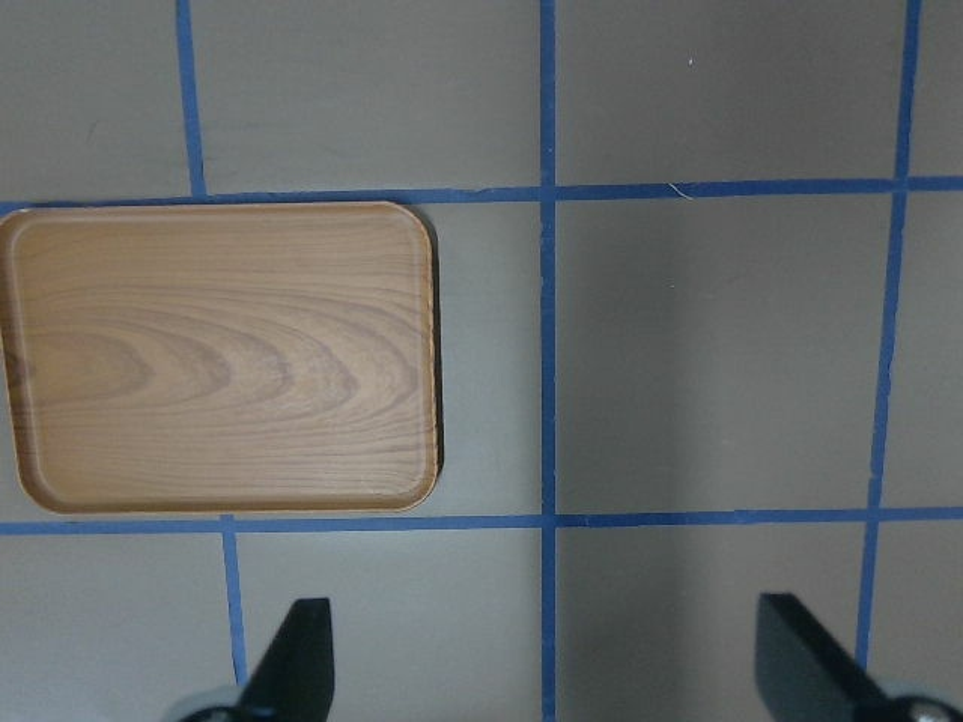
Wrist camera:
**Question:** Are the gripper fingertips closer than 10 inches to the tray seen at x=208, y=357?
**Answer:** nope

